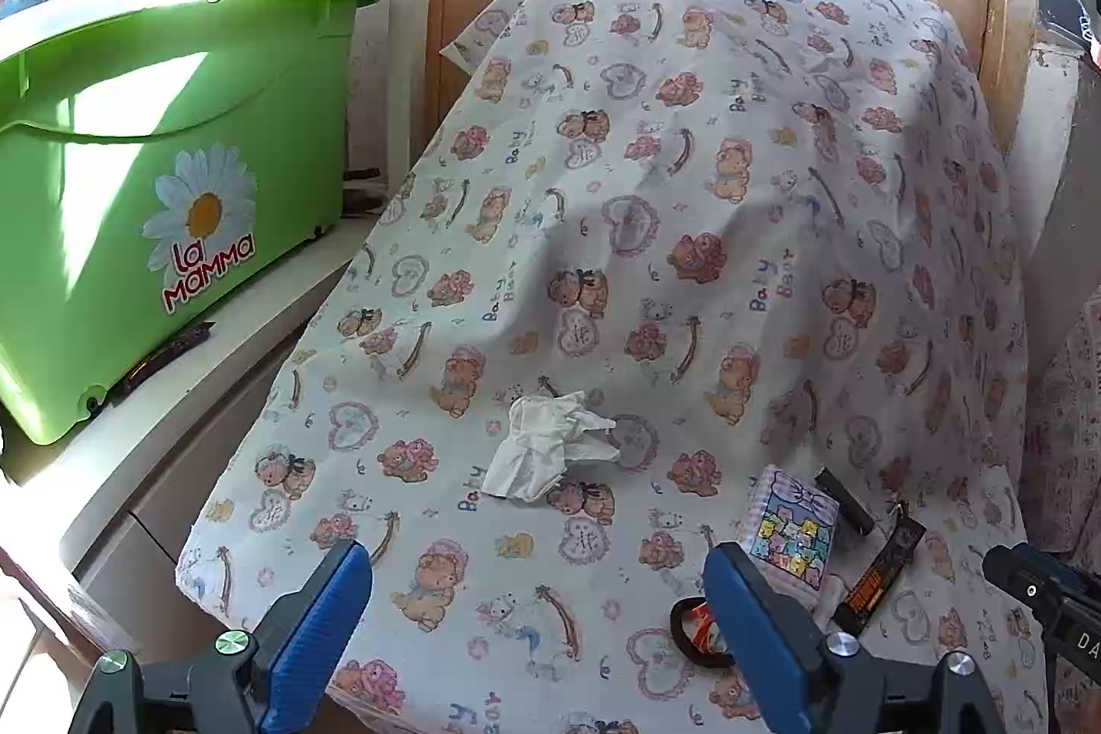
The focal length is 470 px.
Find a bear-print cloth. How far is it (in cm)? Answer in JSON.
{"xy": [710, 190], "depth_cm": 23.7}
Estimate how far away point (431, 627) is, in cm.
19.2
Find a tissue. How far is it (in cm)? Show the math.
Pixel: (548, 429)
Endpoints: (543, 396), (551, 487)
Apparent size = √((551 - 543)² + (487 - 396)²) = 91 px
Real size ≈ 5.2 cm
Distance from the camera = focal length × real size / apparent size = 470 × 5.2 / 91 = 26.9 cm
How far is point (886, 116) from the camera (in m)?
0.218
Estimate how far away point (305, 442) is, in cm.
25.4
